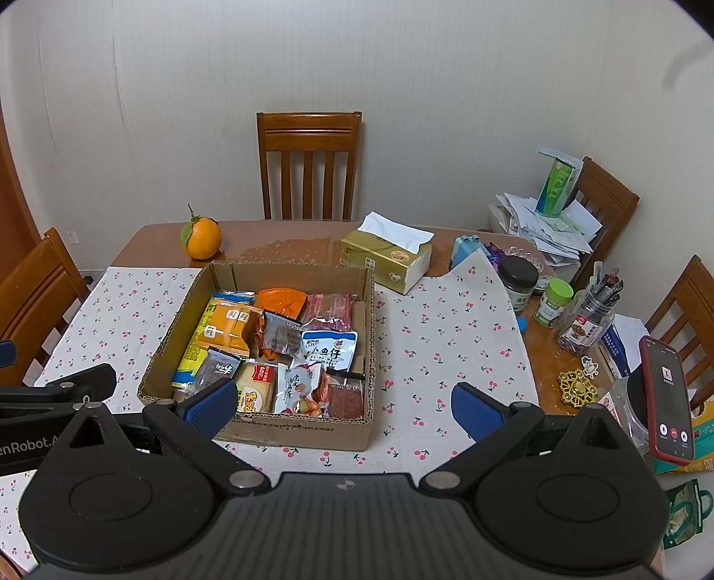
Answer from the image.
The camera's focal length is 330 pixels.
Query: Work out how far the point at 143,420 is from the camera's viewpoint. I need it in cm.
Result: approximately 7.8 cm
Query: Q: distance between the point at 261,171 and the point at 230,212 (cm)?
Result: approximately 31.2 cm
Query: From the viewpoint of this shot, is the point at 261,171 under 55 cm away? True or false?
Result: false
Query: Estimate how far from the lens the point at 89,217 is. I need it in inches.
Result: approximately 54.1 in
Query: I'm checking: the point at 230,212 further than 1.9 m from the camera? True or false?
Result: false
